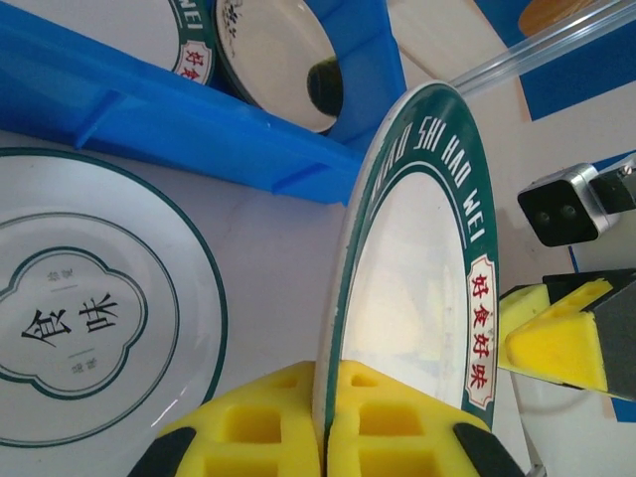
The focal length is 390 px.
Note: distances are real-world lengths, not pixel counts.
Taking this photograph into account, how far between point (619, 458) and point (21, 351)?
31.57 inches

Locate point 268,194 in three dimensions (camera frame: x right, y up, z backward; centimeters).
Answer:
(-4.3, 3.8, -34.1)

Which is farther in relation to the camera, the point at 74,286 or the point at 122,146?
the point at 122,146

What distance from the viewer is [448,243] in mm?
181

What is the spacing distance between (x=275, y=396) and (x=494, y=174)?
78.7cm

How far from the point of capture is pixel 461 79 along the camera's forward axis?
31.03 inches

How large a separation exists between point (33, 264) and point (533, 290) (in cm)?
27.3

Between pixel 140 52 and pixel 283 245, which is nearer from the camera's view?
pixel 140 52

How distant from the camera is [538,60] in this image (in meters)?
0.71

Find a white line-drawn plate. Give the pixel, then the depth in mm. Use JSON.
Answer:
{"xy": [89, 308], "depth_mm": 210}

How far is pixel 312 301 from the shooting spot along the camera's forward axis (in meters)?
0.35

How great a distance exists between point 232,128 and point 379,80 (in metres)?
0.23

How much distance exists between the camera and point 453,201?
0.17m

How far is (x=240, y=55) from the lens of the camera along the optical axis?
327 millimetres

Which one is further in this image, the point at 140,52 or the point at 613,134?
the point at 613,134

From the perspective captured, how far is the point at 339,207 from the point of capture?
414mm

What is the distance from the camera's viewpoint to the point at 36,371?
0.19m

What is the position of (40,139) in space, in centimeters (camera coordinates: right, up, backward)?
(-15.5, 5.5, -21.5)
